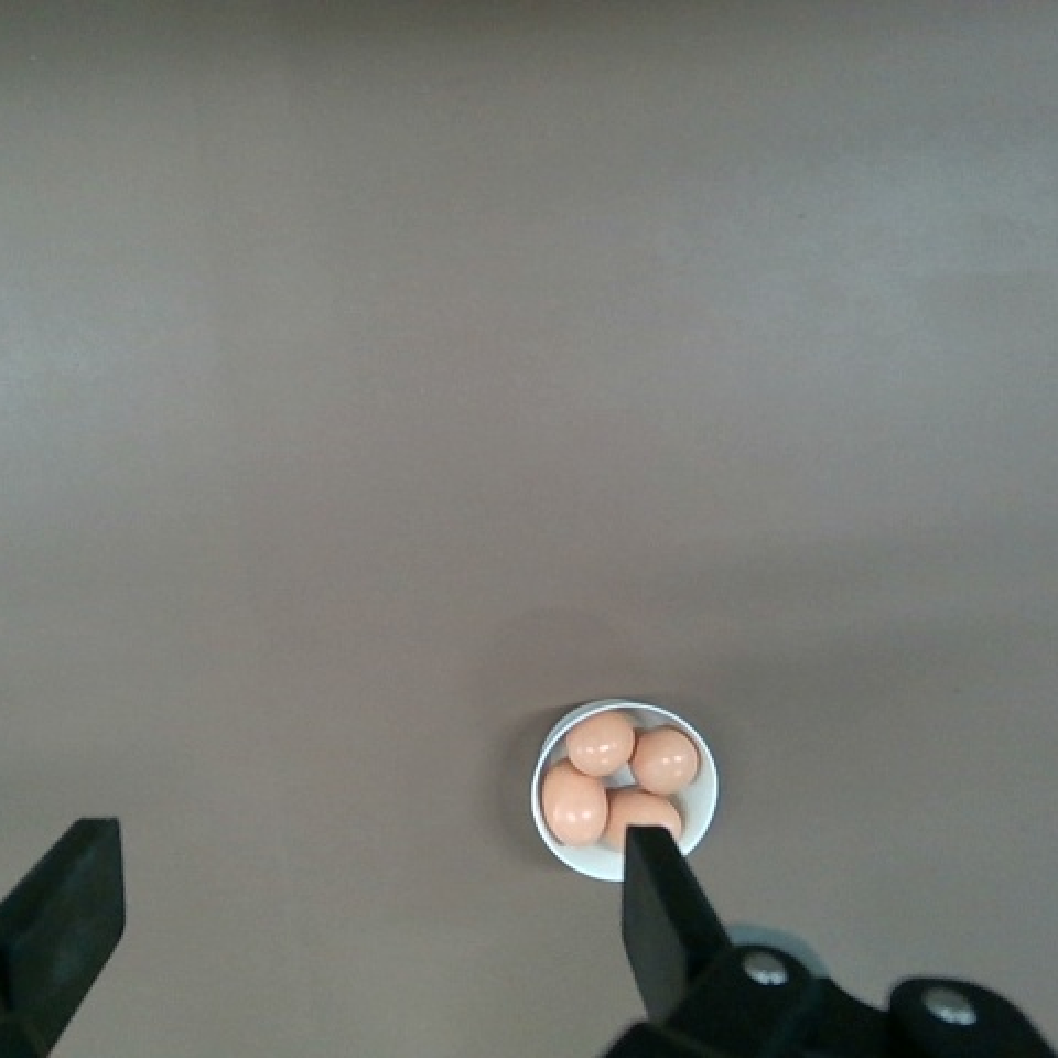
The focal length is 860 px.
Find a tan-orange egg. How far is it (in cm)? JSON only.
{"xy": [635, 805], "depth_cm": 53.8}
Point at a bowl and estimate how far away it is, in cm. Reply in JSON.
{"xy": [596, 860], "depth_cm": 54.5}
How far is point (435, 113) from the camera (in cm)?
52.9
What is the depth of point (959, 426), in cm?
56.2
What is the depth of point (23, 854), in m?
0.58
